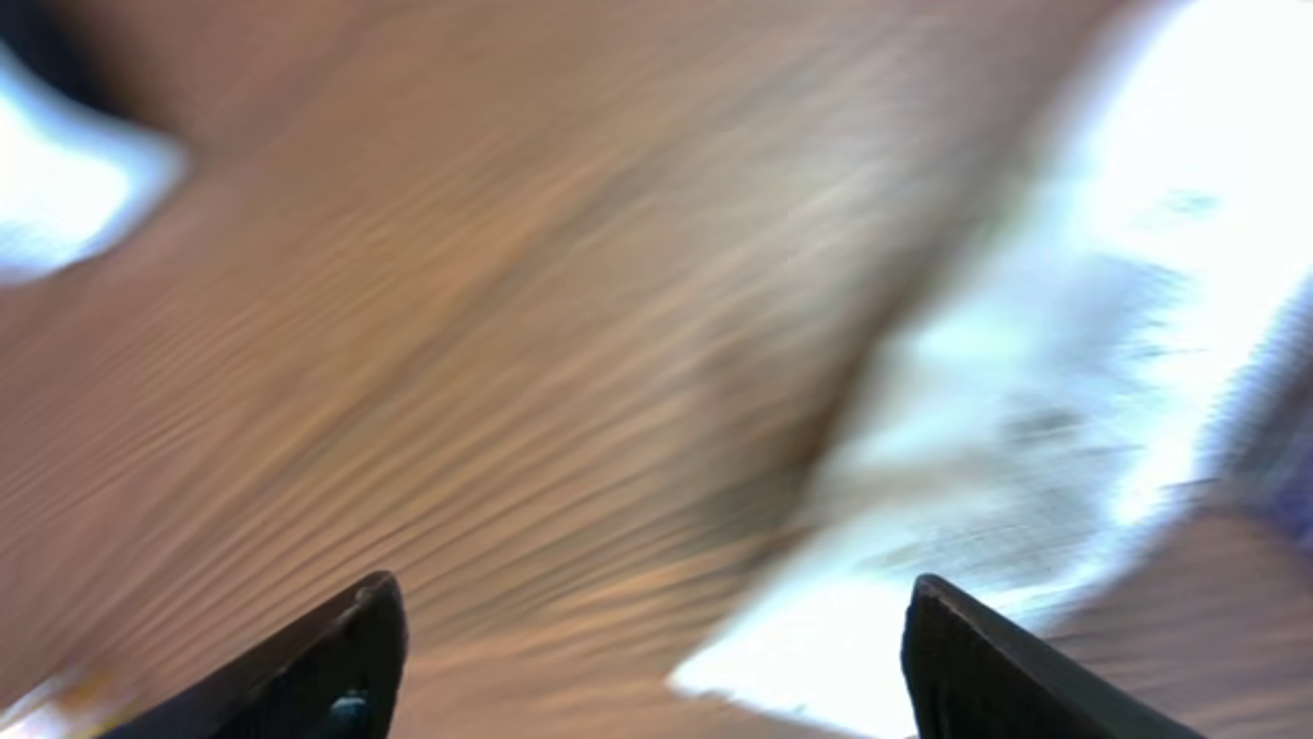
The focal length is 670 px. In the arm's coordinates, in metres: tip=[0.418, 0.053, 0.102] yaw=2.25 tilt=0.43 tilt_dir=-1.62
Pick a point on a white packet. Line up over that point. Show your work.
White packet: pixel (1026, 411)
Where the gripper would land: (771, 431)
Error right in the picture: about 0.067 m
Error up in the picture: about 0.011 m
Picture right, in the arm's axes = (cos(yaw), sin(yaw)) = (cos(2.25), sin(2.25)) = (-0.628, 0.778)
Picture up, in the arm's axes = (-sin(yaw), cos(yaw)) = (-0.778, -0.628)
Move = error right * picture right + error up * picture up = 0.067 * (-0.628, 0.778) + 0.011 * (-0.778, -0.628) = (-0.051, 0.045) m
Target = tip + move = (0.418, 0.053) + (-0.051, 0.045) = (0.367, 0.098) m
Distance to move = sqrt((-0.051)^2 + 0.045^2) = 0.068 m
Already lined up (within 0.02 m)? 0.068 >= 0.02, so no
